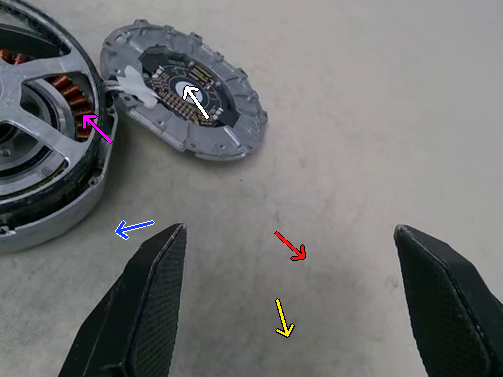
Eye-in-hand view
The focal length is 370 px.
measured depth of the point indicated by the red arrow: 16 centimeters.
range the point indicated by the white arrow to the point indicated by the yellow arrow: 11 centimeters.
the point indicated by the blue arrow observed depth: 13 centimeters.
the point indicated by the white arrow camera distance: 17 centimeters.
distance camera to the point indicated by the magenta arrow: 13 centimeters.
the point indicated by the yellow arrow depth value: 14 centimeters.
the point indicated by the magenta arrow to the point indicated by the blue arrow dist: 4 centimeters.
